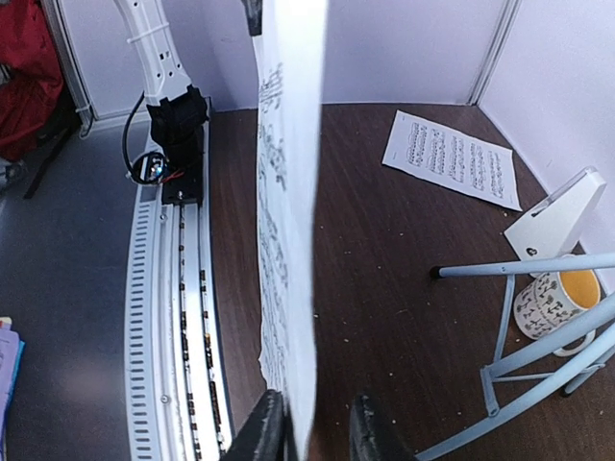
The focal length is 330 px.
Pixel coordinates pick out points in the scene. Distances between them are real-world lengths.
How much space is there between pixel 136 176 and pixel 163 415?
400mm

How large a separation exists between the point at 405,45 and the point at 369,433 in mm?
782

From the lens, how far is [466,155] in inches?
25.29

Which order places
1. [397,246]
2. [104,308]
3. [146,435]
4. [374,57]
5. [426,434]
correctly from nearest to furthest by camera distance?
[146,435]
[426,434]
[104,308]
[397,246]
[374,57]

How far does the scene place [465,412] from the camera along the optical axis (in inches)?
13.51

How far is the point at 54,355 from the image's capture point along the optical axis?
0.326 m

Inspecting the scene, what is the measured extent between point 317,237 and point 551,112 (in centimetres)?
61.2

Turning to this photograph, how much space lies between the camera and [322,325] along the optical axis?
0.406 m

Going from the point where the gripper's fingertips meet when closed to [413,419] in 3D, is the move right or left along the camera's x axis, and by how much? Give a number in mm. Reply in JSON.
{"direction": "right", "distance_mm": 122}

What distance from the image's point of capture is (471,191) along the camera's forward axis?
1.884 feet

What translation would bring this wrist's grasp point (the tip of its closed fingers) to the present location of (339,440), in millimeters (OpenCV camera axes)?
(30, 190, 229)

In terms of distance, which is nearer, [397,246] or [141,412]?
[141,412]

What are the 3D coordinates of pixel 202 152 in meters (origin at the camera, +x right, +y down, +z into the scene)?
(-0.202, -0.140, 0.565)

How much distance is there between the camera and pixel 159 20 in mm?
345

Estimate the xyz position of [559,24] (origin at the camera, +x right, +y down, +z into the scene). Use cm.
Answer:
(54.7, -45.1, 47.5)

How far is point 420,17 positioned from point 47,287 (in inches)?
35.06

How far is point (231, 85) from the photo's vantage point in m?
0.668

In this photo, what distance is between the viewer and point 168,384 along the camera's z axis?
337 mm

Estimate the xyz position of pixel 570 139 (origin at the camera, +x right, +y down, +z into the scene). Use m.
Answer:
(0.562, -0.193, 0.538)

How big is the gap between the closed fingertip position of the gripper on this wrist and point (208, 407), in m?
0.310

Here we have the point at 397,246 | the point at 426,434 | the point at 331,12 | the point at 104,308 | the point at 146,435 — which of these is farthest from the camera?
the point at 331,12

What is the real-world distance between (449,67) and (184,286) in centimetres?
78.5

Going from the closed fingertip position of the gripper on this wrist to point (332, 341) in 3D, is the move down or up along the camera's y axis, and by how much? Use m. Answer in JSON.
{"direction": "down", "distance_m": 0.088}

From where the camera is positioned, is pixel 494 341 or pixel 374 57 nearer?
pixel 494 341

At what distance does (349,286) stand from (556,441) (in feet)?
1.324

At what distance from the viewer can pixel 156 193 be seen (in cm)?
50.5

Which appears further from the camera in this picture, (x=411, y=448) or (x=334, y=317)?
(x=334, y=317)
